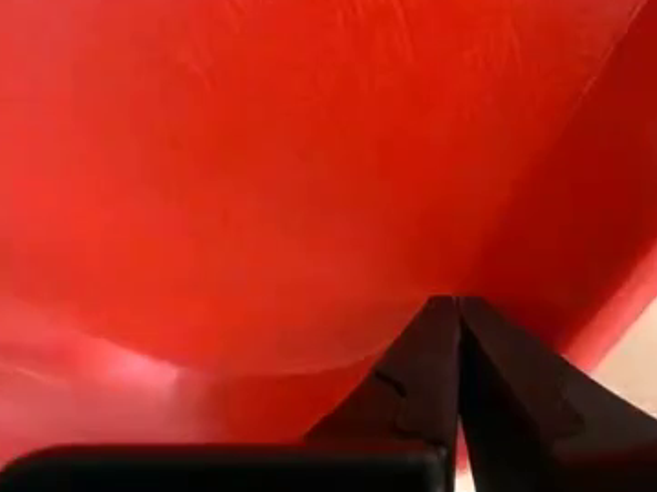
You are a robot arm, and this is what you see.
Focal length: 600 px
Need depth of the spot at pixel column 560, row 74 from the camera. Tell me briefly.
Approximately 9.8 cm.

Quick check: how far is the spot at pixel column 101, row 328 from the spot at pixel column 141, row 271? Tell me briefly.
Roughly 1.9 cm in a straight line.

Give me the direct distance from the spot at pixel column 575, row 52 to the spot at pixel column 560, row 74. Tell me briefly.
About 0.4 cm apart.

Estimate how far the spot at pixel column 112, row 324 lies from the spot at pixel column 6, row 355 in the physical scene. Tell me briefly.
Close to 2.7 cm.

